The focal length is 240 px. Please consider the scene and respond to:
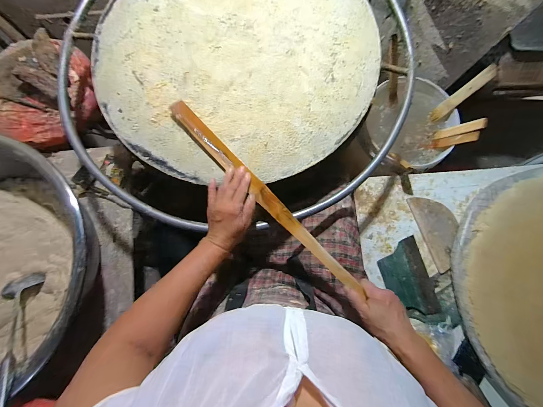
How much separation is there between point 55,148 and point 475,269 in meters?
1.298

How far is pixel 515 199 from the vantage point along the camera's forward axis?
0.677 meters

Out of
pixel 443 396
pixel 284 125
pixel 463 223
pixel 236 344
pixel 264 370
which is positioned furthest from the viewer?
pixel 463 223

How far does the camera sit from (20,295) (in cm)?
58.9

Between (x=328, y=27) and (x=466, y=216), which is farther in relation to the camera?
(x=466, y=216)

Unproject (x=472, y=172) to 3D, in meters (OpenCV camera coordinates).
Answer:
(0.598, -0.094, 0.727)

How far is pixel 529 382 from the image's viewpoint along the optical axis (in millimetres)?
625

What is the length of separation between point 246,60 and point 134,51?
25.9 centimetres

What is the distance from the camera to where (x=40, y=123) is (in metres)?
0.668

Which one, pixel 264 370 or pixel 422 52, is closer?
pixel 264 370

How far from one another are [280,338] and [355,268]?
0.318 metres

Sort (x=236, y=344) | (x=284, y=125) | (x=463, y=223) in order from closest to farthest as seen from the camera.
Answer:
(x=236, y=344)
(x=284, y=125)
(x=463, y=223)

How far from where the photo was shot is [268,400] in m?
0.211

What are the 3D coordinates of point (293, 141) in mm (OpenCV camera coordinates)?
(47, -131, 512)

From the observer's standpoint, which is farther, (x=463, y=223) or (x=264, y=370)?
(x=463, y=223)

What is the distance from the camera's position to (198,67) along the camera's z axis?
0.538 m

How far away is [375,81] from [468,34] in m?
0.435

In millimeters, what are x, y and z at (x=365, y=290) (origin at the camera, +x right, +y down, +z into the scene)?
(172, 159, 445)

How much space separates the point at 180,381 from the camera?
224mm

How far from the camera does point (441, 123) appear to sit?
75.0 centimetres

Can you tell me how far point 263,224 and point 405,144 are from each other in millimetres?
542

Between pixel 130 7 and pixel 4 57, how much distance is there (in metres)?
0.445

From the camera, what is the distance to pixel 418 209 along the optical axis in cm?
68.0
